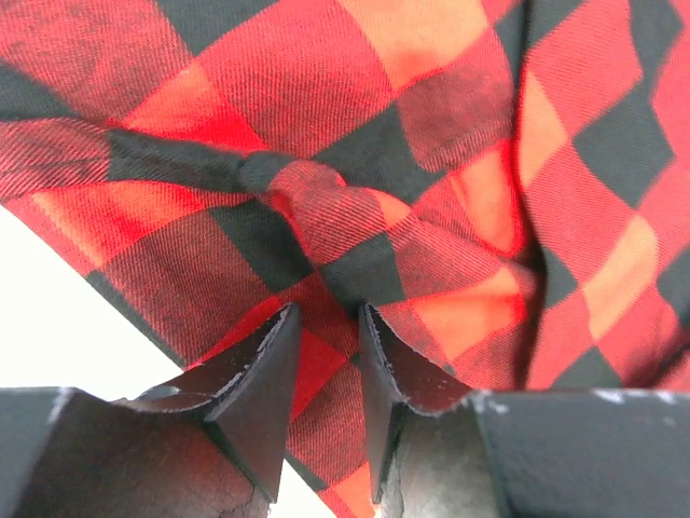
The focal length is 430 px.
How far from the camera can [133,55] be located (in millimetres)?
116

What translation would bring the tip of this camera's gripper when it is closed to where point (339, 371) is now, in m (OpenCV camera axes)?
(0.004, 0.021, 0.001)

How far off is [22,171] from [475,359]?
168mm

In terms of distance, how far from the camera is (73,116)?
0.118 m

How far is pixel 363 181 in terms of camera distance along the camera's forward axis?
0.147 m

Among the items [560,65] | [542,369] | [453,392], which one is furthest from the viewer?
[542,369]

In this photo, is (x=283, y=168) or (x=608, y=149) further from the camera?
(x=608, y=149)

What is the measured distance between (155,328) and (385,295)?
0.076 meters

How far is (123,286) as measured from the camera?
0.128m

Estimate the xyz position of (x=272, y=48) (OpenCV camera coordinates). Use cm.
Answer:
(-2.1, -6.4, 12.4)

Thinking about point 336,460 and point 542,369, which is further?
point 542,369

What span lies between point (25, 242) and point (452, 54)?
0.148 metres

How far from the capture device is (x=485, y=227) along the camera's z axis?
16.4cm

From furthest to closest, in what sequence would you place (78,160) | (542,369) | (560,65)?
1. (542,369)
2. (560,65)
3. (78,160)

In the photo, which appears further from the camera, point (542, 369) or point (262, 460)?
point (542, 369)

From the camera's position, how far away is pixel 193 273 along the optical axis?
0.135m

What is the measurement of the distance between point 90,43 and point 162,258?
6.1cm

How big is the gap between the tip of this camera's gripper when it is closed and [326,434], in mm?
45

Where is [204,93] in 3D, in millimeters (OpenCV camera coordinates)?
(-41, -50, 124)

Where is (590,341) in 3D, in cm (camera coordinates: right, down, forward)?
(11.4, 3.6, 19.3)

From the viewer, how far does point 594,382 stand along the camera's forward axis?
0.203m

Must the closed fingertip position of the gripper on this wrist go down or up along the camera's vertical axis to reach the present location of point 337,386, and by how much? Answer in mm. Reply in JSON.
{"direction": "down", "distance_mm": 27}

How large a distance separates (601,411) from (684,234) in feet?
0.708

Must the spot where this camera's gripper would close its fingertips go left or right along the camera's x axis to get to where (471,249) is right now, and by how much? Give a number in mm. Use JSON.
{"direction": "right", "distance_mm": 53}

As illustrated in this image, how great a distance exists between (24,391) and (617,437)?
0.046 metres

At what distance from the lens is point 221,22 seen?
120mm

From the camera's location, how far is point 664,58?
0.554 feet
